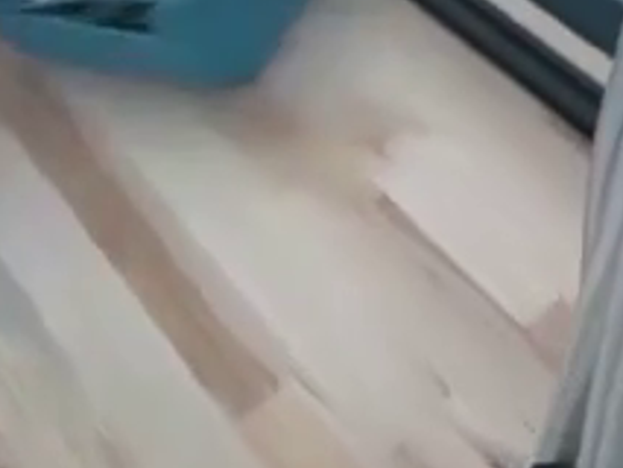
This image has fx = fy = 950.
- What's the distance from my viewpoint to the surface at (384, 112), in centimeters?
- 53.4 cm
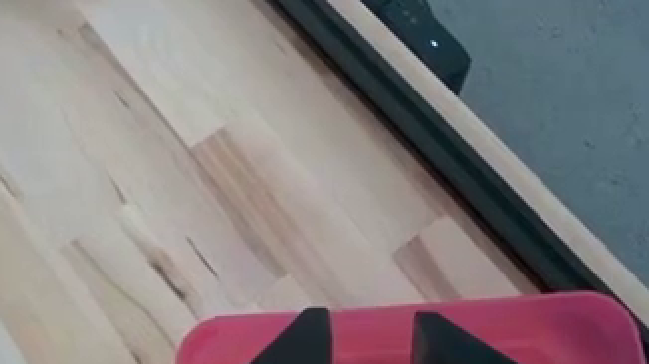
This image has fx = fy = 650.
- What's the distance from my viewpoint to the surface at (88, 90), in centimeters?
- 37.8 cm
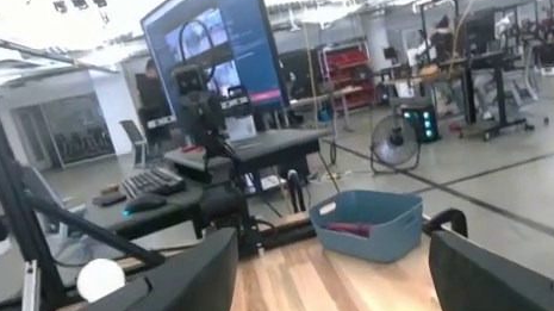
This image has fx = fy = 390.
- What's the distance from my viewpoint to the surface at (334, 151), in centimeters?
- 549.0 cm
